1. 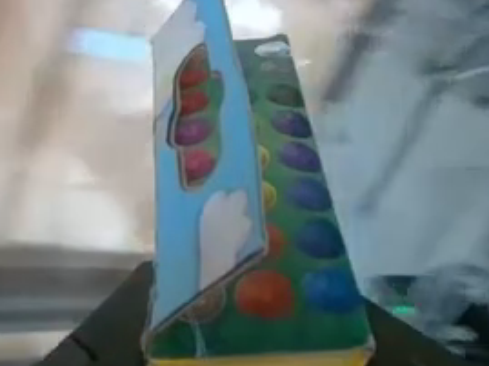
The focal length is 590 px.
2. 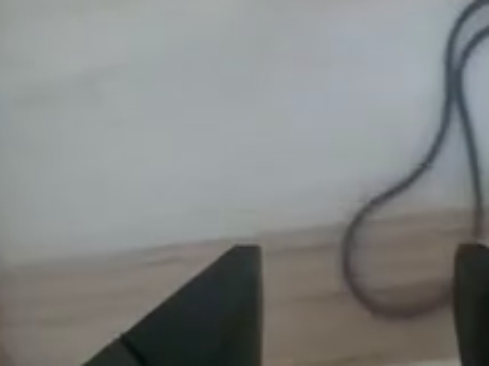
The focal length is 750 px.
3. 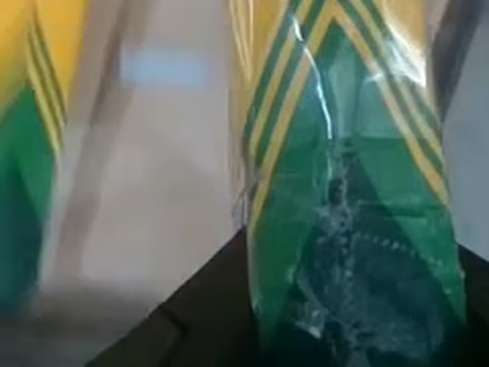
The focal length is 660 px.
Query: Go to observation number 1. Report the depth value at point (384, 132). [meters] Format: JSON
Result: {"estimate_m": 0.359}
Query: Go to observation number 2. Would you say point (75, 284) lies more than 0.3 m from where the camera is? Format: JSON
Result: {"estimate": false}
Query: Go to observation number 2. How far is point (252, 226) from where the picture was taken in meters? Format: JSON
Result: {"estimate_m": 0.183}
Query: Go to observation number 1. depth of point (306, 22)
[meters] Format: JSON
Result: {"estimate_m": 0.274}
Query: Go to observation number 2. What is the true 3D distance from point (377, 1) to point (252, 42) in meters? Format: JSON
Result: {"estimate_m": 0.032}
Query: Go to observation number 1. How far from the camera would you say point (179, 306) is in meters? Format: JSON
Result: {"estimate_m": 0.073}
